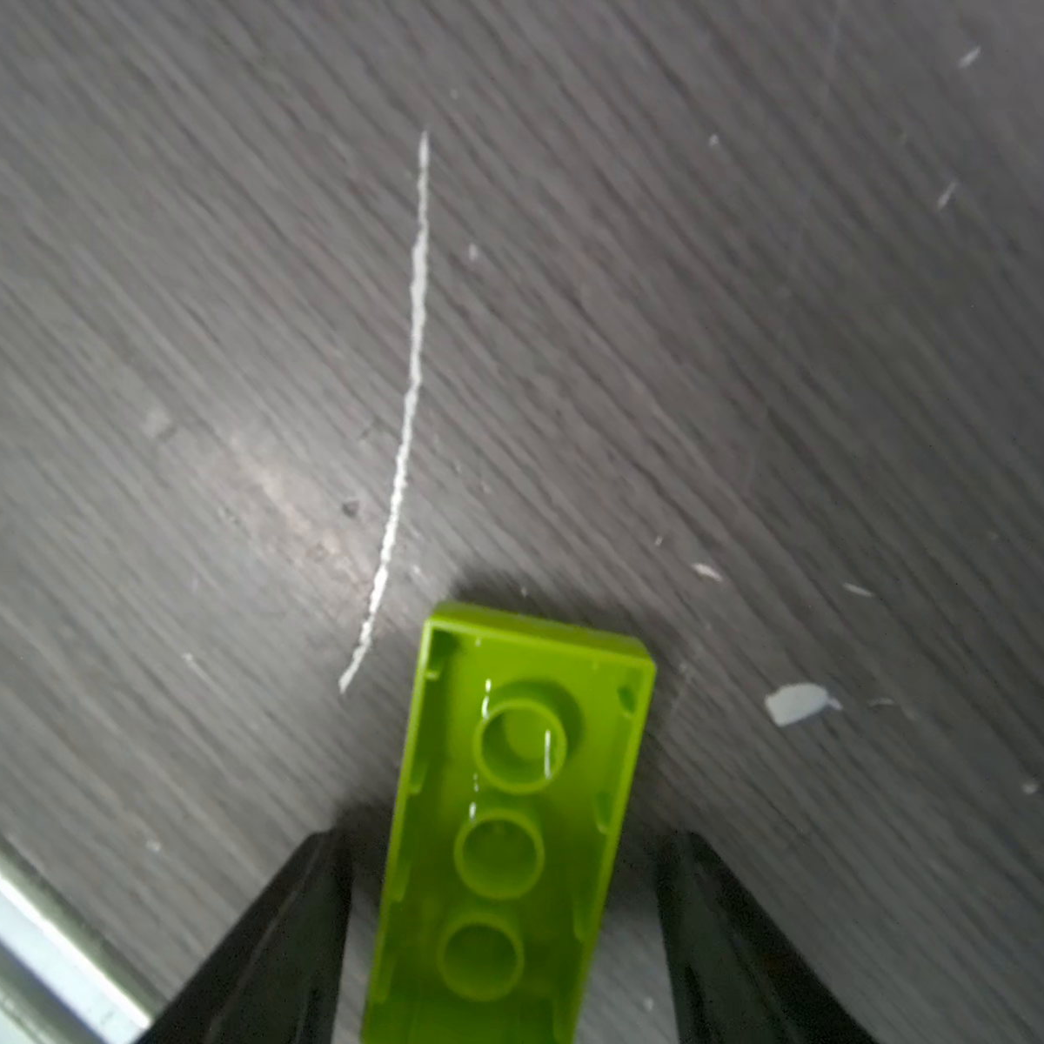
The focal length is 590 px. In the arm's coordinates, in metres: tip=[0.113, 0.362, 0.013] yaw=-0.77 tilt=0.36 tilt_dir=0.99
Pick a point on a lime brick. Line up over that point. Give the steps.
Lime brick: at (524, 749)
Going straight down, the gripper lands at: (518, 859)
Error right in the picture ~ 0.001 m
Error up in the picture ~ 0.022 m
Picture right, in the arm's axes = (cos(yaw), sin(yaw)) = (cos(-0.77), sin(-0.77)) = (0.718, -0.696)
Picture up, in the arm's axes = (-sin(yaw), cos(yaw)) = (0.696, 0.718)
Move = error right * picture right + error up * picture up = 0.001 * (0.718, -0.696) + 0.022 * (0.696, 0.718) = (0.016, 0.015) m
Goal = tip + move = (0.113, 0.362) + (0.016, 0.015) = (0.129, 0.377) m
Distance to move = sqrt(0.016**2 + 0.015**2) = 0.022 m
Already lined up (within 0.02 m)? 0.022 >= 0.02, so no
